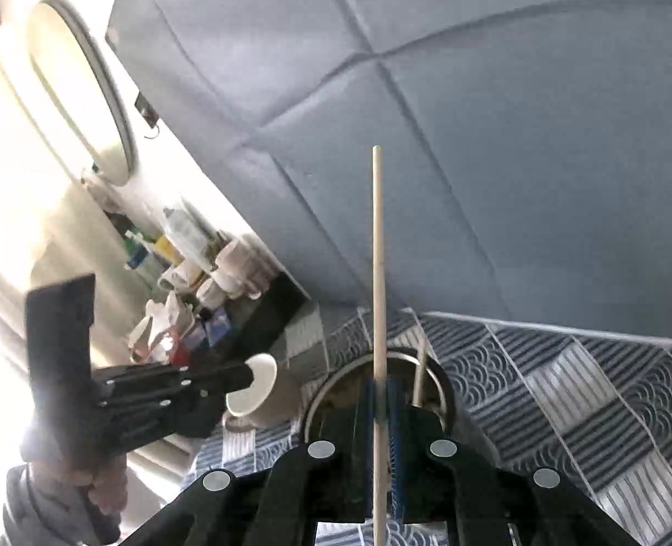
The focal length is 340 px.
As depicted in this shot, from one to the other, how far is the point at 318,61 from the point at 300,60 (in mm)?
19

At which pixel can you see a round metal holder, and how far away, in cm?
(442, 374), 18.6 cm

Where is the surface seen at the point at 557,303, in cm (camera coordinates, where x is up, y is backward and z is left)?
(-2.6, -28.0, -21.7)

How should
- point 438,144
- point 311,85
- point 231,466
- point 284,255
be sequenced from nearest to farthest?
point 438,144 → point 311,85 → point 231,466 → point 284,255

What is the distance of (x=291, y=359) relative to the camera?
21.27 inches

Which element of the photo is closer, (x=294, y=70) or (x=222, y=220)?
(x=294, y=70)

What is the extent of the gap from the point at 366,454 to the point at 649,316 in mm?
309

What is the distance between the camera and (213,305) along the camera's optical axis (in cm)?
67.2

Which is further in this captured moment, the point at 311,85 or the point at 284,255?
the point at 284,255

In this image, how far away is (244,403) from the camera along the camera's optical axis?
0.436 metres

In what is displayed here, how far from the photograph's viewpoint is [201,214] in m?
0.640

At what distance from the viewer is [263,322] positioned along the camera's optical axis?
59.3cm

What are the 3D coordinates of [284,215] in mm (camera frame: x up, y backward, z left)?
(79, -457, 71)

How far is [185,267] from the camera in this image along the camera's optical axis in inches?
30.00

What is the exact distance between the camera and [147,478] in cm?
84.9

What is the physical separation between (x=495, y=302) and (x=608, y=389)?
158mm

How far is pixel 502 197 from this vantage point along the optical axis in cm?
23.4

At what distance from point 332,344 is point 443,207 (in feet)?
0.982

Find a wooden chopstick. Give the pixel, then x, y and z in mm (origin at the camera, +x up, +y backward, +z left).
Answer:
(378, 275), at (-1, -138, -17)
